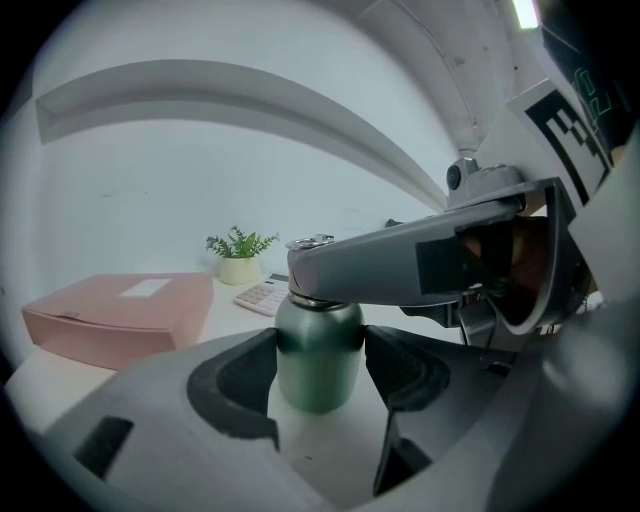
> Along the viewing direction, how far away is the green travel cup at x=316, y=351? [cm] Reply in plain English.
The green travel cup at x=316, y=351 appears at a camera distance of 7.7 cm.
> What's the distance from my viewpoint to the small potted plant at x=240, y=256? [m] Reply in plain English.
Measured from the camera, the small potted plant at x=240, y=256 is 0.436 m away.
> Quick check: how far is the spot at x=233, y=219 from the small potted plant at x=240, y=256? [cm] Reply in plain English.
The 3D distance between the spot at x=233, y=219 and the small potted plant at x=240, y=256 comes to 15.1 cm.
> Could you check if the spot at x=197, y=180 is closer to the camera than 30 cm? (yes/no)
No
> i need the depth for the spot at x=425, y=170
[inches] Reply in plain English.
The spot at x=425, y=170 sits 36.5 in from the camera.
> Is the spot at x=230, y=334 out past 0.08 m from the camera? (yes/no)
Yes
